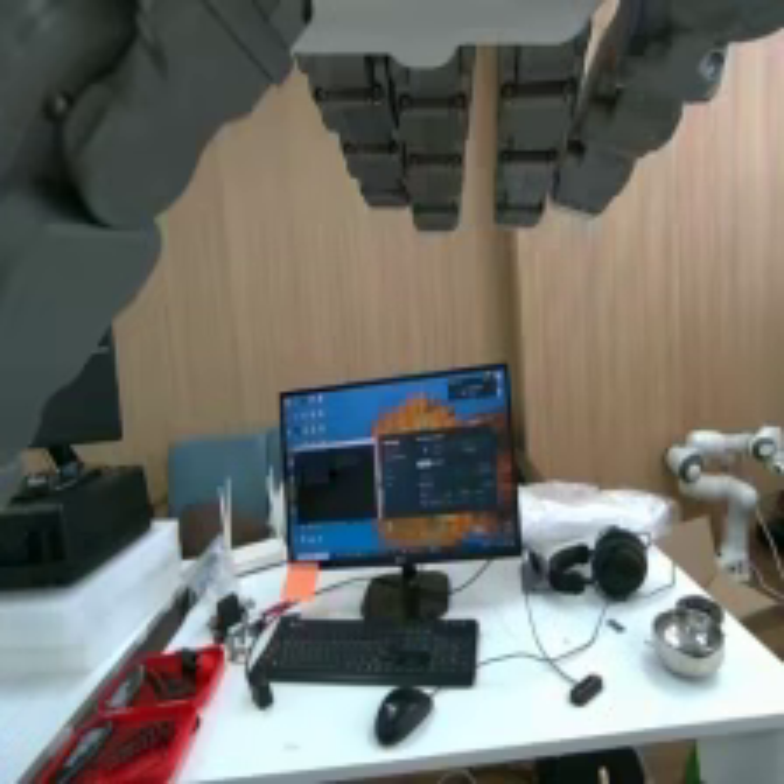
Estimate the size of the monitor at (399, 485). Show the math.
Real span ≈ 52.3 cm
Opposite edges: (288, 493), (512, 477)
Span in the image = √((512 - 288)² + (493 - 477)²) = 225 px
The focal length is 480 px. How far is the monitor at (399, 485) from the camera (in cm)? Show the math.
Depth = focal length × real span / span in the image = 480 × 52.3 / 225 = 111.6 cm
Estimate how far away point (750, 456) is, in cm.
265.9
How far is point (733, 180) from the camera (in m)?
2.514
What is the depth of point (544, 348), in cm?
253.4
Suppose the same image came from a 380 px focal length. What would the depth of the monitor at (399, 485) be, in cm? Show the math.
Depth = focal length × real span / span in the image = 380 × 52.3 / 225 = 88.3 cm
